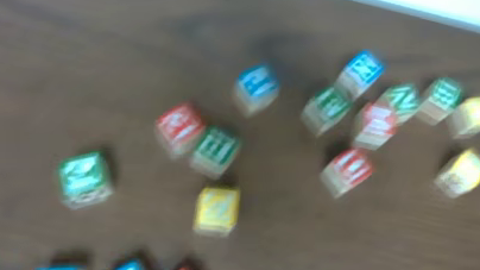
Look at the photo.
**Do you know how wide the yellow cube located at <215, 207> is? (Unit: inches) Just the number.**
1.3

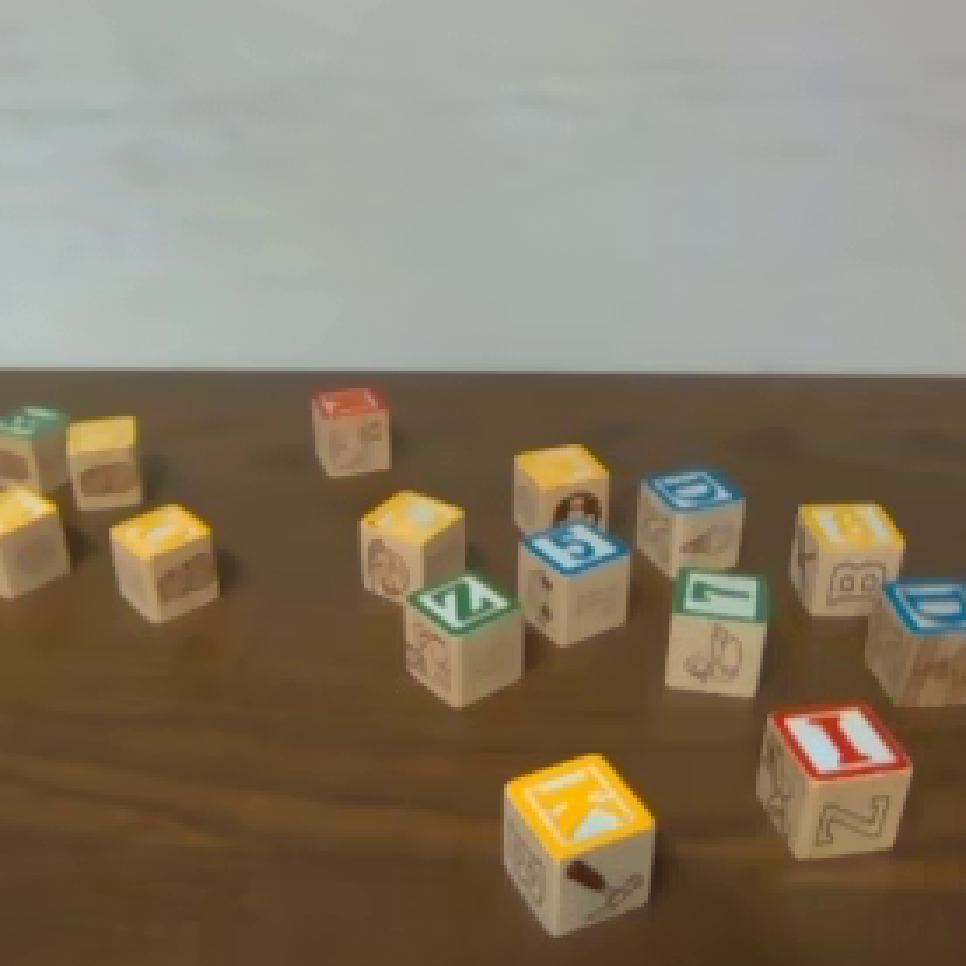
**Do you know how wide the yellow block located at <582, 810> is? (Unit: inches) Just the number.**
1.1

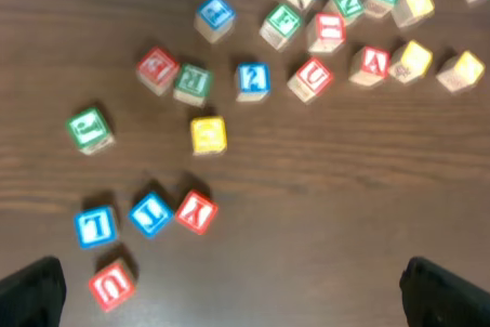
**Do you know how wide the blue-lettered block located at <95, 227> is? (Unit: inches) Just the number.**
1.3

